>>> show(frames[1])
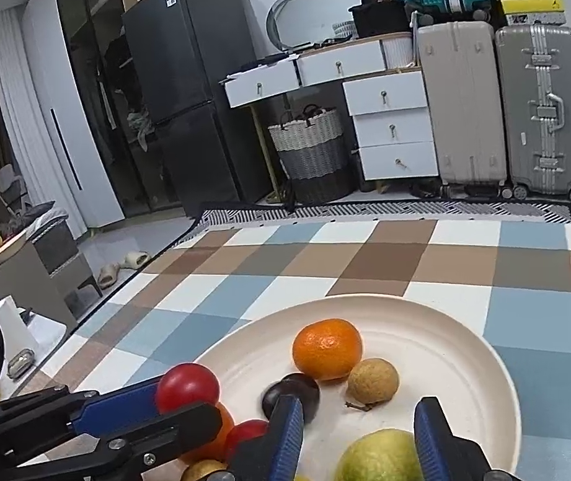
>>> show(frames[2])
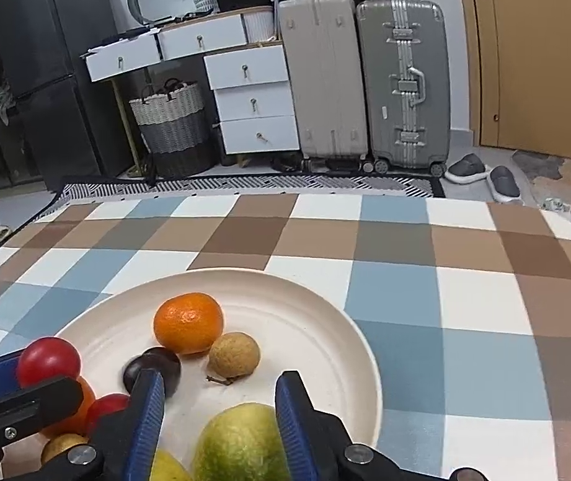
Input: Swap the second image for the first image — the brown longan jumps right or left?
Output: right
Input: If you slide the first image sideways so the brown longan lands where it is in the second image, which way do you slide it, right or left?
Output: left
